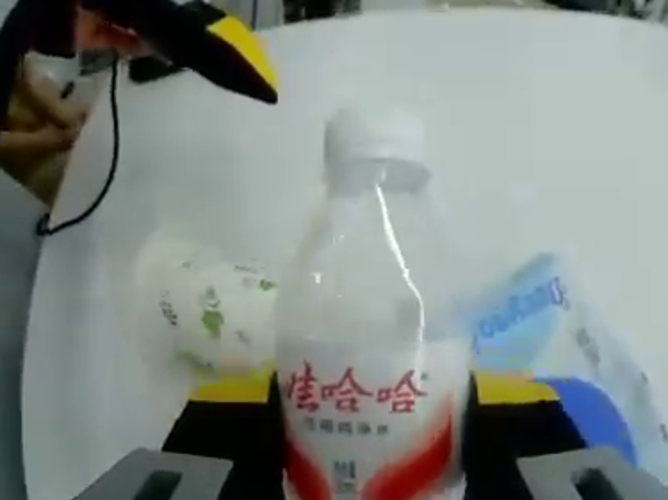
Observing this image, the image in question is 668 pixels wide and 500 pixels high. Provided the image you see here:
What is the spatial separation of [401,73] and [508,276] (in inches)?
10.19

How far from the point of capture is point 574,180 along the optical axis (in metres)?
0.265

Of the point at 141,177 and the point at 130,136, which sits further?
the point at 130,136

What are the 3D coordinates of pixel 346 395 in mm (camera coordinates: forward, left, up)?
(80, -2, -33)

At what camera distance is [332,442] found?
79 millimetres

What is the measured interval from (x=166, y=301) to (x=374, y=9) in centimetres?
201.5

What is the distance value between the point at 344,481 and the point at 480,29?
1.835 feet

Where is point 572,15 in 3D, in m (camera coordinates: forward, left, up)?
(0.502, -0.445, 0.434)

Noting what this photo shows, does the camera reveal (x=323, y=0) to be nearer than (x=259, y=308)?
No

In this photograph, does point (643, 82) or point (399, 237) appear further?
point (643, 82)

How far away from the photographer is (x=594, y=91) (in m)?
0.344

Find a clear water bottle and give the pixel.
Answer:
(355, 319)

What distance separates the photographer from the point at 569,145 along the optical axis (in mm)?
291

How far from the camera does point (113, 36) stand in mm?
183

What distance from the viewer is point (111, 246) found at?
0.856 ft

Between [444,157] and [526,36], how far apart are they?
33.1 centimetres

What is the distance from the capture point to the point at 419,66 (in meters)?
0.378

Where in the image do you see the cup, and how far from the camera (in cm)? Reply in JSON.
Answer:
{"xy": [207, 301], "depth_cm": 16.4}

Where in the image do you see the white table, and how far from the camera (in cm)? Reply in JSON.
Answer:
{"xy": [578, 123], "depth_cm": 30.9}

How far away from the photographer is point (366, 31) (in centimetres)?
44.3

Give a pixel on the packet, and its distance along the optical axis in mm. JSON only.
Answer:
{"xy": [586, 346], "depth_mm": 178}
